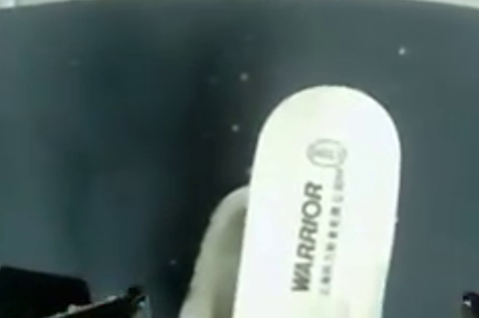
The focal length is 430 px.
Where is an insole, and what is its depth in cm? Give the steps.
Position in the image: (323, 266)
Opposite edges: (234, 291), (382, 302)
Size in the image = √((382 - 234)² + (302 - 291)²) = 148 px
Physical size ≈ 6.9 cm
Depth = focal length × physical size / size in the image = 430 × 6.9 / 148 = 20.0 cm
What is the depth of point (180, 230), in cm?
37.2
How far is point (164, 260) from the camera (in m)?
0.38
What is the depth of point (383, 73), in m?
0.31
